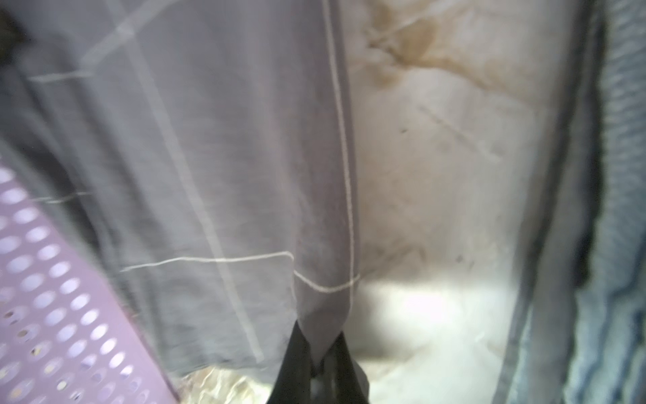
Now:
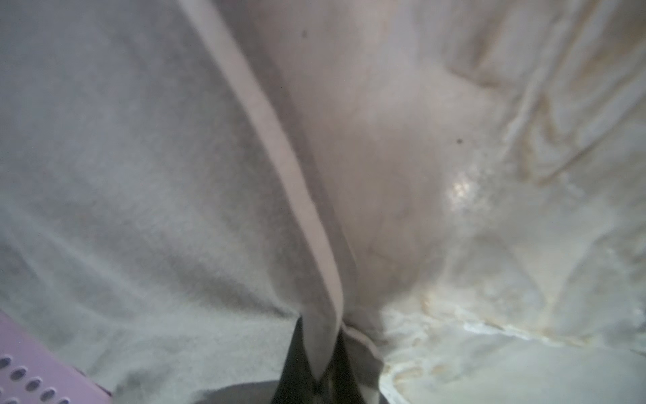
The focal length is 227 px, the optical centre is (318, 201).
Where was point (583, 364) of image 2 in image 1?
out of view
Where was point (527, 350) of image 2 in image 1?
out of view
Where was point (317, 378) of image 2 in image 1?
on the gripper
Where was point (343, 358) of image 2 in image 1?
on the gripper
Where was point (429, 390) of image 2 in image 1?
out of view
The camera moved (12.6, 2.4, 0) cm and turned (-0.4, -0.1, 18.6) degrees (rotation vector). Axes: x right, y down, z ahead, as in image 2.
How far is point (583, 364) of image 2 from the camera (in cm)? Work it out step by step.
Same point in image 1: out of view, so can't triangulate
Estimated depth ≈ 8.6 cm
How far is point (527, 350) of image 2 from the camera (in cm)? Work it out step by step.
Same point in image 1: out of view, so can't triangulate
Estimated depth ≈ 8.9 cm
